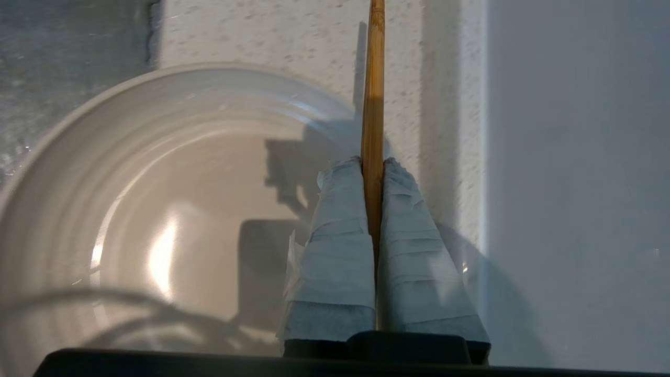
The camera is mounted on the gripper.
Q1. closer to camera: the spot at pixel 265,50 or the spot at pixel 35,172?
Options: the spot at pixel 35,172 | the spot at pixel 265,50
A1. the spot at pixel 35,172

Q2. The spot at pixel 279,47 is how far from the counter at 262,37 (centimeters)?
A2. 1.1 centimetres

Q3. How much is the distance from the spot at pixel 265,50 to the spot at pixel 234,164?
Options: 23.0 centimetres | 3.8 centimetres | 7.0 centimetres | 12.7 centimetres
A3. 7.0 centimetres

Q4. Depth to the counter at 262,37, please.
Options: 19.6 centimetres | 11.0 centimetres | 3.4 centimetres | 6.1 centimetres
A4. 19.6 centimetres

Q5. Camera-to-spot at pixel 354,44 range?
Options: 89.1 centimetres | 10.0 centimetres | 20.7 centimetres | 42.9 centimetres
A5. 20.7 centimetres

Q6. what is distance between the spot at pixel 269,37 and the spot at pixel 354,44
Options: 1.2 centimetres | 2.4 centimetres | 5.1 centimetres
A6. 5.1 centimetres

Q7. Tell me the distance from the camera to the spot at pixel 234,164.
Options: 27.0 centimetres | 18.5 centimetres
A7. 18.5 centimetres

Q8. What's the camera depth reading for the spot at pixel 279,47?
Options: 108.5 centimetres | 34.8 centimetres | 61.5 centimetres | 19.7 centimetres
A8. 19.7 centimetres

